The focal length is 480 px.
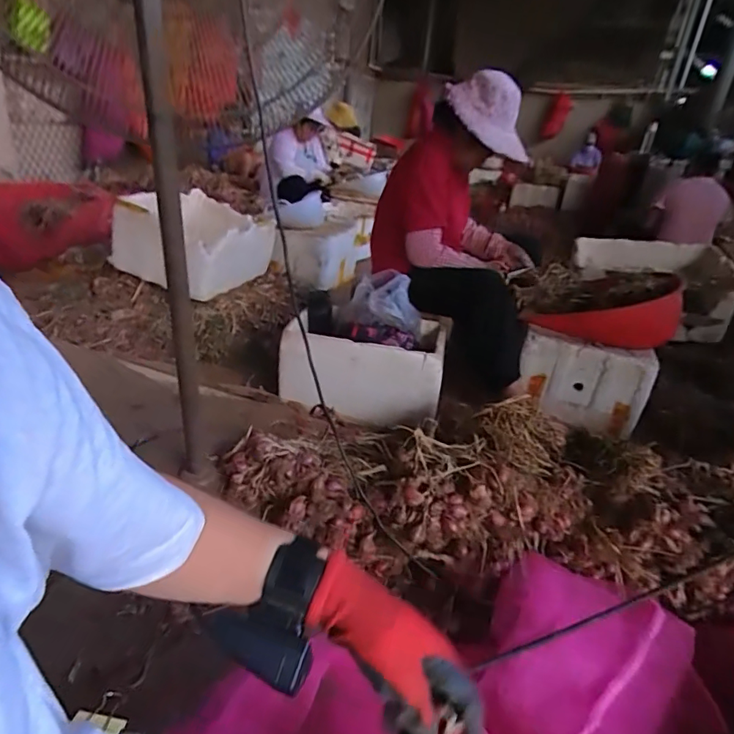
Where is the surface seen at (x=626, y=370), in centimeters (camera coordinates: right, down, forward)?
(85.8, 1.1, 160.4)

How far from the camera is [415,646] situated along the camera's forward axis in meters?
0.35

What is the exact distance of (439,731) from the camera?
1.175 feet

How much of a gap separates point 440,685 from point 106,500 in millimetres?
279

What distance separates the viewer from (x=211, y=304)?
202.2 cm

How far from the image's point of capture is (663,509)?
0.90 metres

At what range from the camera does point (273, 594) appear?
0.36 meters

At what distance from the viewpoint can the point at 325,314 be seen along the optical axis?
5.872ft

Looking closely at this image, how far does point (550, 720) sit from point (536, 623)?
128 mm

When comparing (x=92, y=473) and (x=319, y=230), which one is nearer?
(x=92, y=473)

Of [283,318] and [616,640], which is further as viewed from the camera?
[283,318]

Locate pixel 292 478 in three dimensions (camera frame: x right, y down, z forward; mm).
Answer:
(-164, 243, 1059)

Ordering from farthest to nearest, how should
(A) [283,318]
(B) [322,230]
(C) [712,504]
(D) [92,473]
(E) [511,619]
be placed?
1. (B) [322,230]
2. (A) [283,318]
3. (C) [712,504]
4. (E) [511,619]
5. (D) [92,473]

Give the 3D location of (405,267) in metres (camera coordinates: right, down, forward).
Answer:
(0.131, -0.341, 1.663)

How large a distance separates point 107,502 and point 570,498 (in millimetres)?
954

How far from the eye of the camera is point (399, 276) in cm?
152.8

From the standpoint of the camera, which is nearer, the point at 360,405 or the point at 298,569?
the point at 298,569

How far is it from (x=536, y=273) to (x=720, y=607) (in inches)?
52.11

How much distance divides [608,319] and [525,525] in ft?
2.94

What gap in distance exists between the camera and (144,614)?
0.89 meters

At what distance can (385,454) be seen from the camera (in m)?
1.35

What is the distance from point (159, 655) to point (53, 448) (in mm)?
805

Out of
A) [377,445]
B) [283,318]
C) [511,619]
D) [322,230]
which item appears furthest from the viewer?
[322,230]
